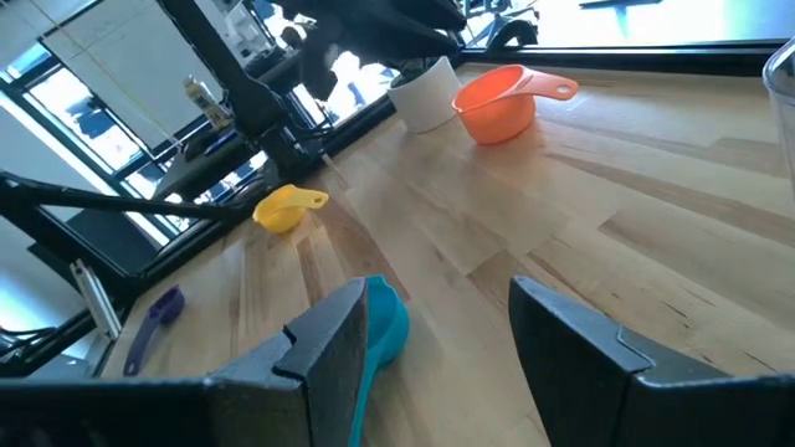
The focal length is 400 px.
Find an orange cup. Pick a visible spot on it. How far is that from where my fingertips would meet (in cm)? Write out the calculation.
Where the fingertips would meet: at (446, 294), depth ≈ 10.9 cm
Orange cup: at (497, 104), depth ≈ 40.9 cm
Ahead = object depth − fingertip depth = 40.9 − 10.9 = 30.0 cm
Right of the fingertips ≈ 8.2 cm
Down from the fingertips ≈ -14.2 cm
Total distance = √(ahead² + right² + down²) = √(30.0² + 8.2² + (-14.2)²) = 34.2 cm
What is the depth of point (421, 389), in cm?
25.8
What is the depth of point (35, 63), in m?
2.993
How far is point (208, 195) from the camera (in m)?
1.065
